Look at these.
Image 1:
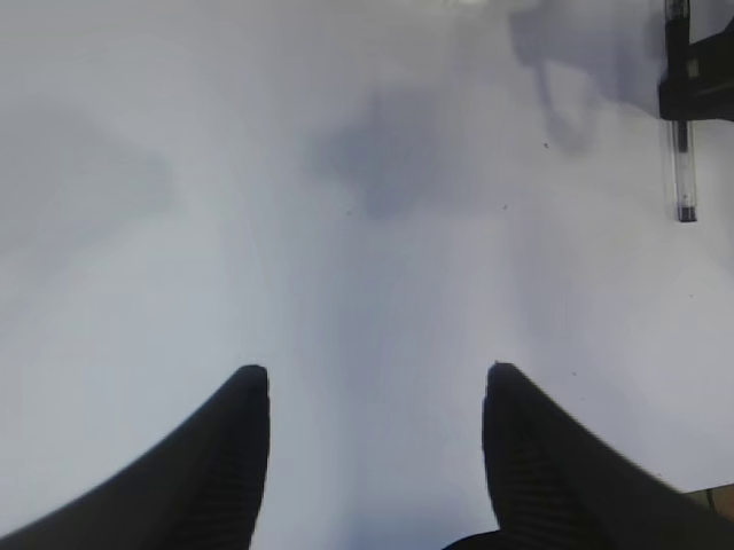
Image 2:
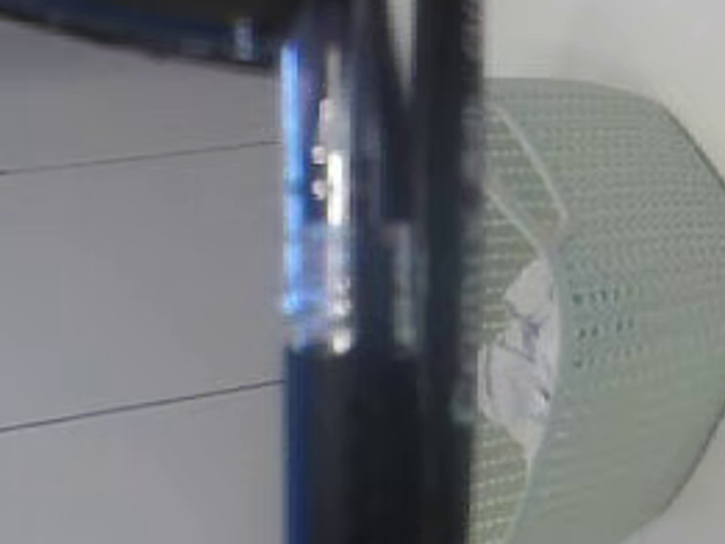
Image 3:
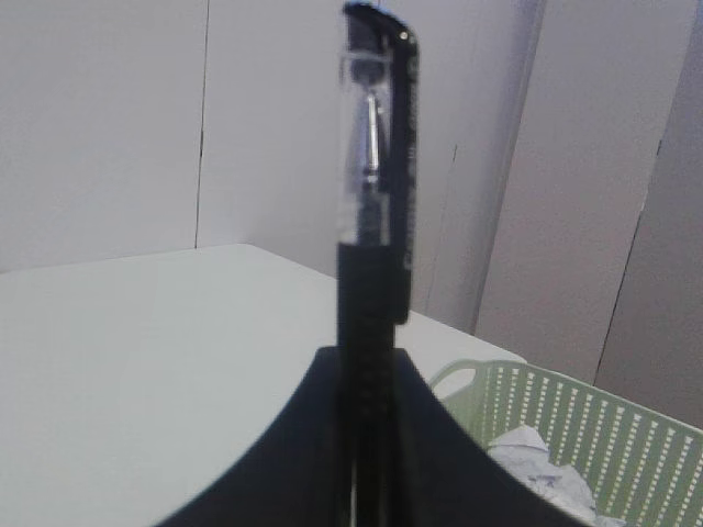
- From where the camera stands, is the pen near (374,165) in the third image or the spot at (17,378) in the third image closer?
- The pen near (374,165) in the third image.
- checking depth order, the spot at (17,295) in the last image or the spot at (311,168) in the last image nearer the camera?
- The spot at (17,295) in the last image.
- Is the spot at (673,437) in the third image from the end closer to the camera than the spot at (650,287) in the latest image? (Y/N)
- Y.
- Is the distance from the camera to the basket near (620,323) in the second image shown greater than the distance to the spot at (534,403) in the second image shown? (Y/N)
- N.
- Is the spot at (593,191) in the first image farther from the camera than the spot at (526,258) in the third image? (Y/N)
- N.
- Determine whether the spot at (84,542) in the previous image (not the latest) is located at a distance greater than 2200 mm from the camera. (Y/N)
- N.
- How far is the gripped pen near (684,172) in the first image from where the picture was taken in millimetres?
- About 325 mm.
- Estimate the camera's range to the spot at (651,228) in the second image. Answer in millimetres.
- About 490 mm.
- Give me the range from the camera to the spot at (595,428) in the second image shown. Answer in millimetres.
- About 496 mm.
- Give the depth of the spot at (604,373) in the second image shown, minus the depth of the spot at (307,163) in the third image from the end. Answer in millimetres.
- 198 mm.
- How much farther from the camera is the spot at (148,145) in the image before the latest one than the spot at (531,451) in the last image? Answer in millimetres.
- 1283 mm.
